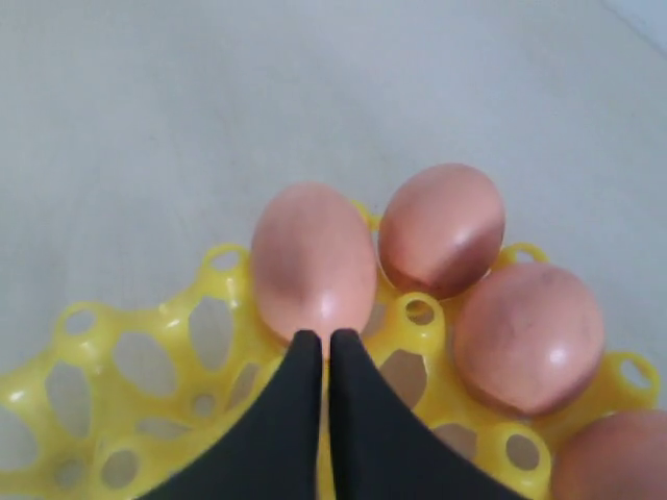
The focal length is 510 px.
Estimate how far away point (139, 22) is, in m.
0.326
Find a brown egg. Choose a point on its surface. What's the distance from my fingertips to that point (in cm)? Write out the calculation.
Where the fingertips would meet: at (329, 363), depth: about 12.0 cm
Brown egg: at (441, 231), depth: about 17.3 cm
Forward = object depth - fingertip depth = 17.3 - 12.0 = 5.3 cm
Right of the fingertips: about 3.7 cm
Down from the fingertips: about -3.0 cm
Straight-line distance = sqrt(forward^2 + right^2 + down^2) = sqrt(5.3^2 + 3.7^2 + (-3.0)^2) = 7.1 cm
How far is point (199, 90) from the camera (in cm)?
29.4
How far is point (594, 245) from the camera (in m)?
0.253
